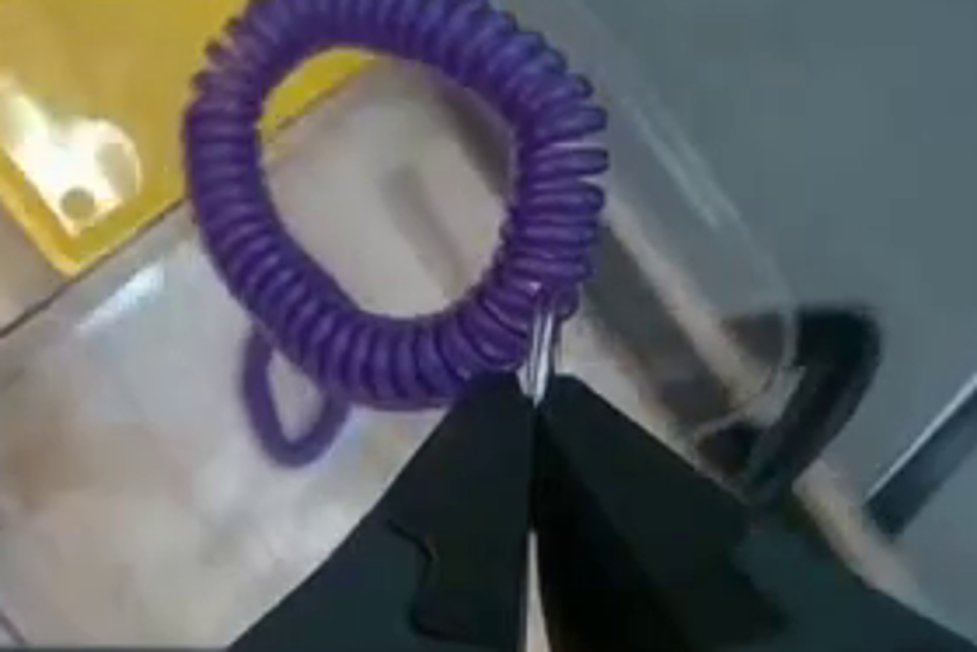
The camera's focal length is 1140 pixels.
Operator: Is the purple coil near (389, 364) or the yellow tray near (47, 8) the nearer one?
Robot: purple coil
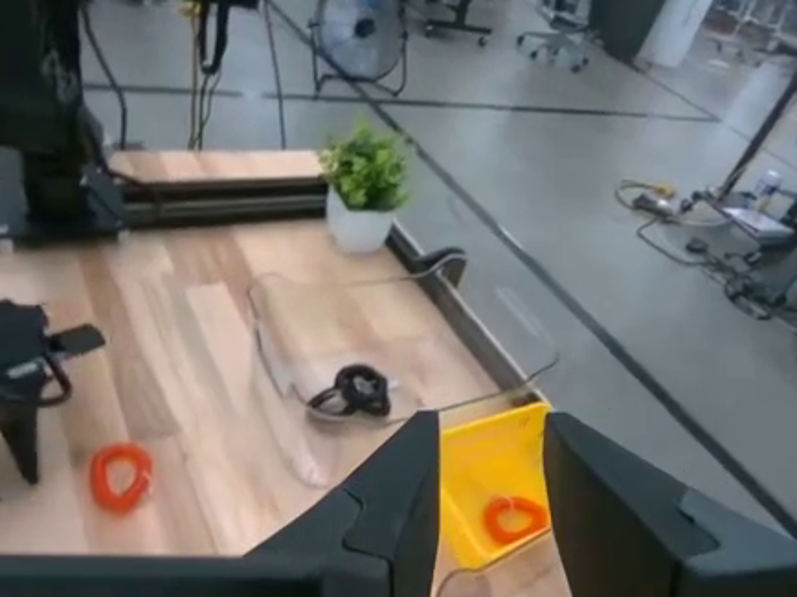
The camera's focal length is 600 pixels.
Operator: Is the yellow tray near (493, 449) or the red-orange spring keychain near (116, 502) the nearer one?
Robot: red-orange spring keychain
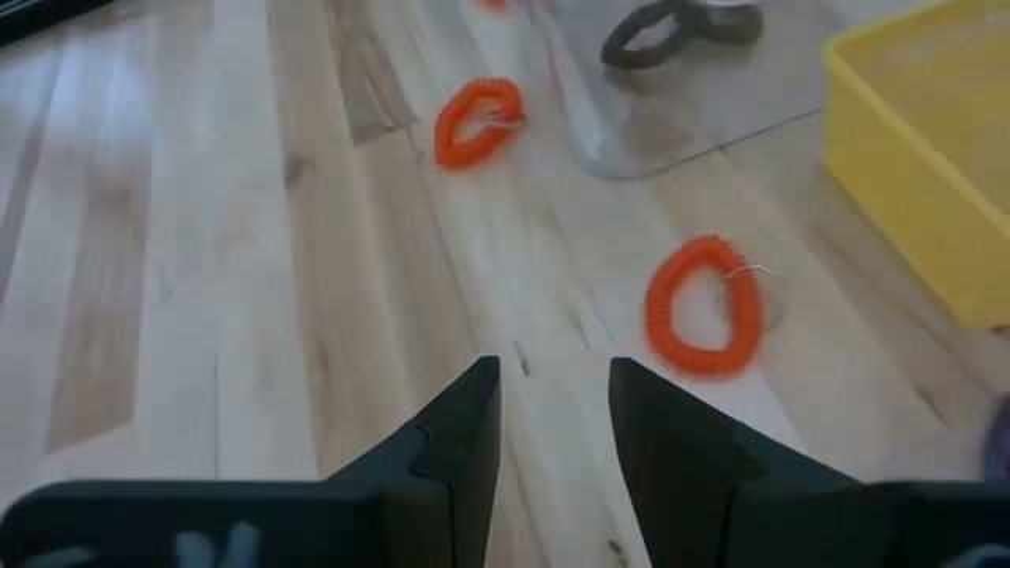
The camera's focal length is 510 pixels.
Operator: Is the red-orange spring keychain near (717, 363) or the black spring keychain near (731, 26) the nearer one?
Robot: red-orange spring keychain
